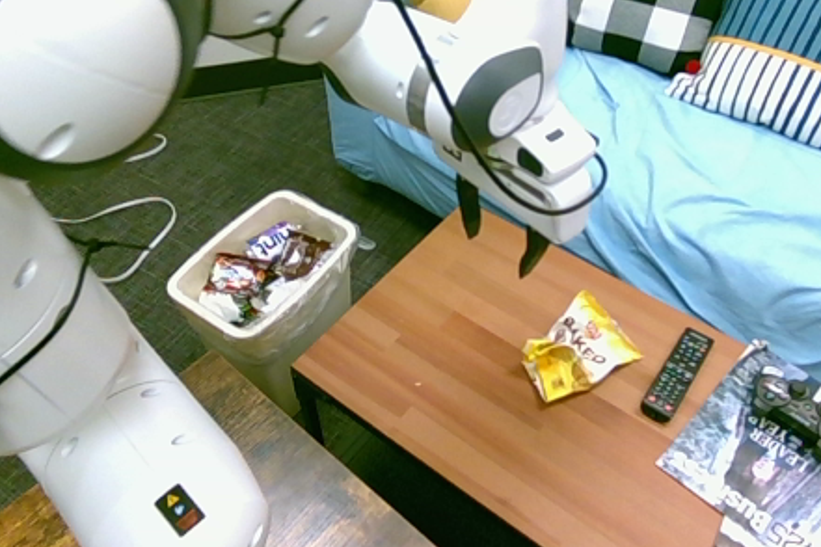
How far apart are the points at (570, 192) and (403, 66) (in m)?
0.206
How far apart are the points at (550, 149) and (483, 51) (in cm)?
13.8
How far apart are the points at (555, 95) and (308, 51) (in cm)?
33.3
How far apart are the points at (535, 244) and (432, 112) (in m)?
0.243
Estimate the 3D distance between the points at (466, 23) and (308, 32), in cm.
22.7
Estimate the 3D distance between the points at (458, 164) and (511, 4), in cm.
24.5
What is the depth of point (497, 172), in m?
0.753
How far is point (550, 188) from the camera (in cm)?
68.3
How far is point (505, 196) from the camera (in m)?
0.762
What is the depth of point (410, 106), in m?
0.601
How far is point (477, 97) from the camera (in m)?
0.568
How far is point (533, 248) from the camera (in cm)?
77.8
